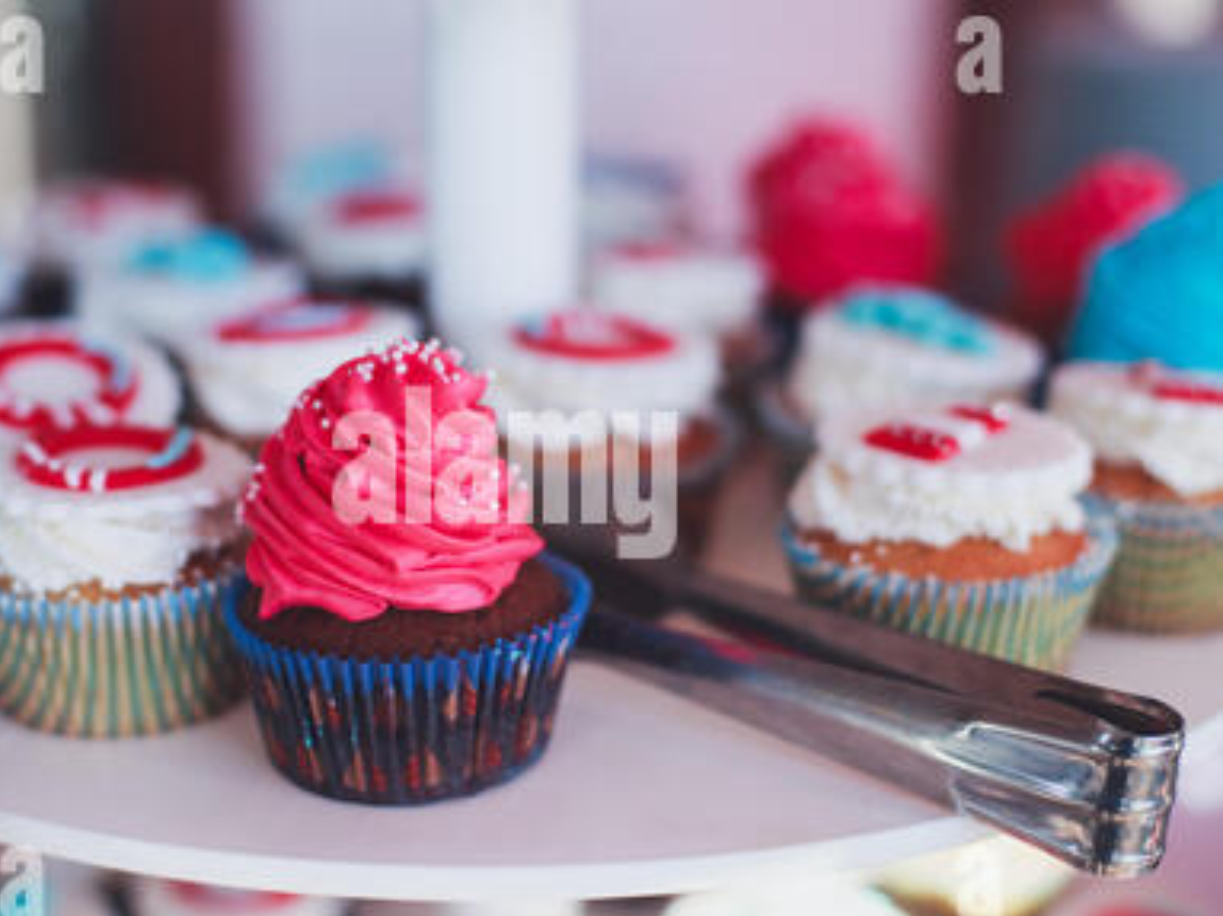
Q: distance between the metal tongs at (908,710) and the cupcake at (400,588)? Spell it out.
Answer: One hundred two millimetres.
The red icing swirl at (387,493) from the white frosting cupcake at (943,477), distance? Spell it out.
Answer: One hundred twenty-five millimetres.
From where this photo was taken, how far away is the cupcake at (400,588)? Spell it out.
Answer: Four hundred fifty-four millimetres.
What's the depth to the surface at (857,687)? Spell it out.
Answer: Four hundred fifty-eight millimetres.
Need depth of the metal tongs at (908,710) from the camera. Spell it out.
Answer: Four hundred fifty-one millimetres.
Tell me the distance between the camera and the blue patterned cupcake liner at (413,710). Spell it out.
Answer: Four hundred sixty-two millimetres.
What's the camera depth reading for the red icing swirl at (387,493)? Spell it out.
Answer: Four hundred forty-eight millimetres.
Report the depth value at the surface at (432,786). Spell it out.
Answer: Four hundred seventy millimetres.
